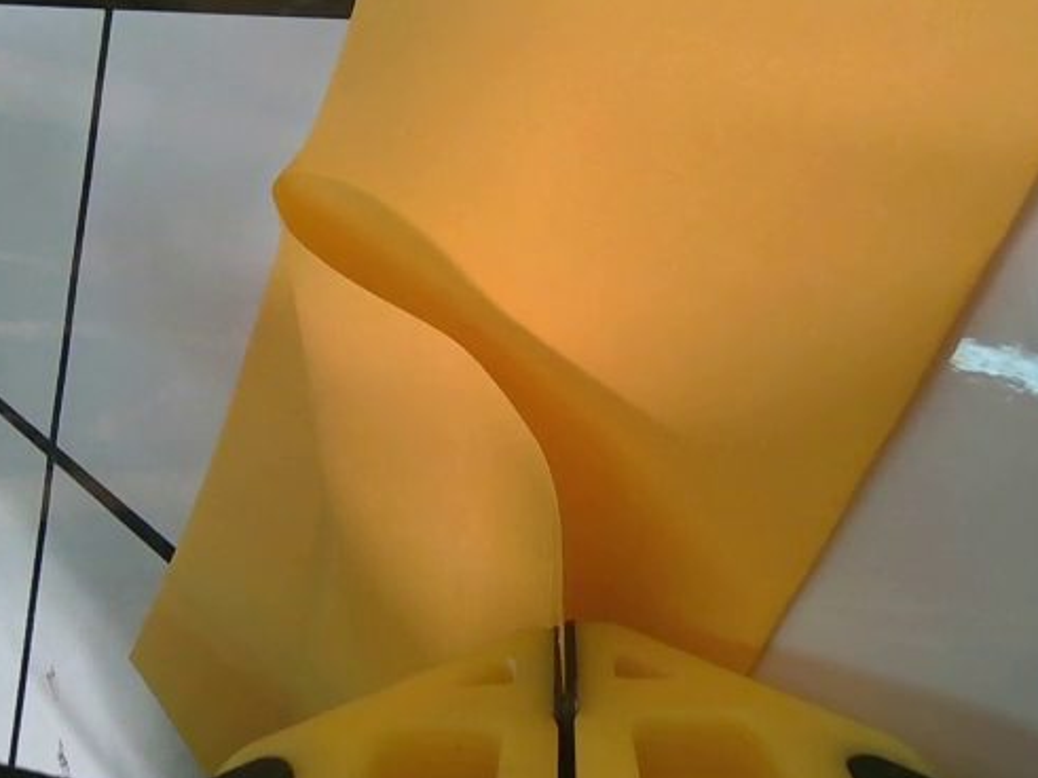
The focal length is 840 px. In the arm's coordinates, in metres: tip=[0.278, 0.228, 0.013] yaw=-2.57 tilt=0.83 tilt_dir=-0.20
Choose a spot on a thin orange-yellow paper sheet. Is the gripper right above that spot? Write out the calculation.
Thin orange-yellow paper sheet: at (683, 138)
Going straight down, the gripper lands at: (588, 664)
Offset right in the image: about 0.017 m
Offset up in the image: about 0.057 m
Image right, in the arm's axes = (cos(yaw), sin(yaw)) = (cos(-2.57), sin(-2.57)) = (-0.841, -0.541)
Image up, in the arm's axes = (-sin(yaw), cos(yaw)) = (0.541, -0.841)
Move = offset right * image right + offset up * image up = 0.017 * (-0.841, -0.541) + 0.057 * (0.541, -0.841) = (0.017, -0.057) m
New position = tip + move = (0.278, 0.228) + (0.017, -0.057) = (0.295, 0.171) m
Distance to move = sqrt(0.017^2 + (-0.057)^2) = 0.059 m
Lined up (within 0.02 m)? 0.059 >= 0.02, so no
